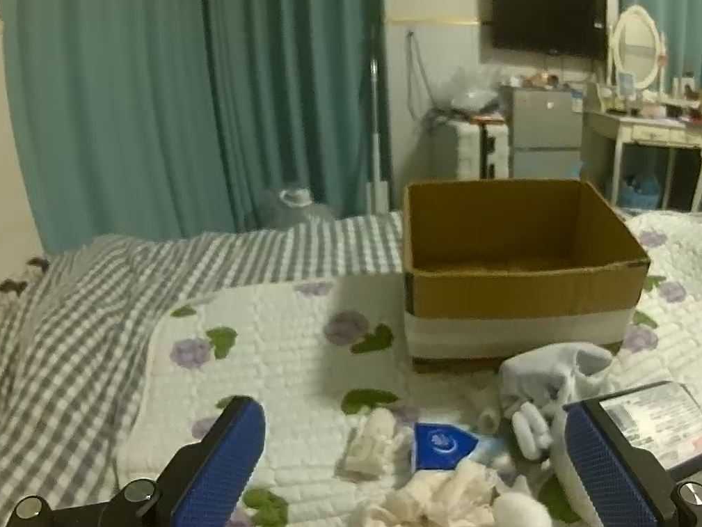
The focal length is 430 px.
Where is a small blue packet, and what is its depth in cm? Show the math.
Location: (440, 447)
Opposite edges: (412, 446), (476, 446)
Size in pixels = 476 - 412 = 64 px
True size ≈ 4.6 cm
Distance from the camera = focal length × true size / size in pixels = 430 × 4.6 / 64 = 30.9 cm
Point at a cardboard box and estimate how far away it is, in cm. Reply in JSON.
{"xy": [490, 289], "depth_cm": 33.3}
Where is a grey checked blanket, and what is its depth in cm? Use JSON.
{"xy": [57, 368], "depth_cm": 29.3}
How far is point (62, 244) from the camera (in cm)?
73.1
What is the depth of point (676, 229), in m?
0.556
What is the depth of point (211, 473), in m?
0.078
